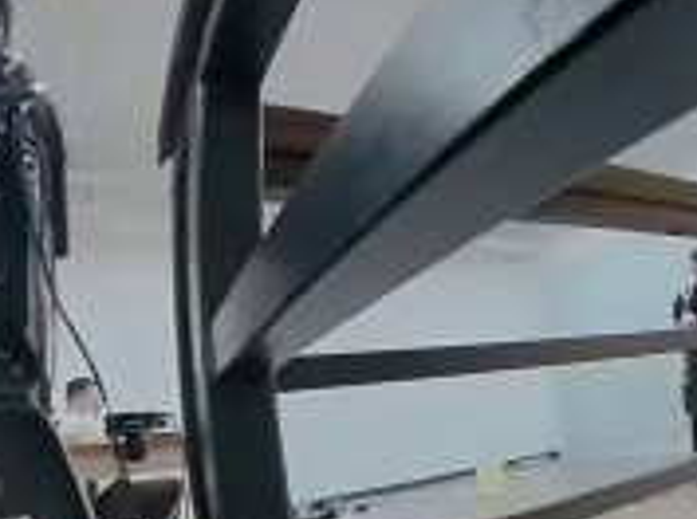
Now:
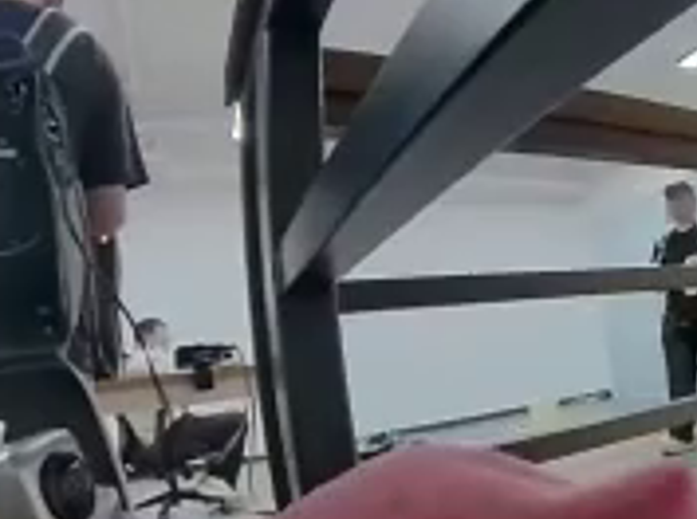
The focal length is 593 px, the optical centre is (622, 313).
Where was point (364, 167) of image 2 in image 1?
[304, 248]
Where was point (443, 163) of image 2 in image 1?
[400, 246]
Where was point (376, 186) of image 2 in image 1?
[318, 272]
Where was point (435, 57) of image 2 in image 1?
[396, 120]
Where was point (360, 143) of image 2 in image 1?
[300, 219]
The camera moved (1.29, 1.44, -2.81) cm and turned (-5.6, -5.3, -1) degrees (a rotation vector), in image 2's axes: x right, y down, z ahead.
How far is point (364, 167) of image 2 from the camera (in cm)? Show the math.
Match in image 1: (304, 248)
Lens distortion: too large to triangulate
Depth ≈ 18.9 cm
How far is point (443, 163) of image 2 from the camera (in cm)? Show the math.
Match in image 1: (400, 246)
Lens distortion: too large to triangulate
Depth ≈ 17.9 cm
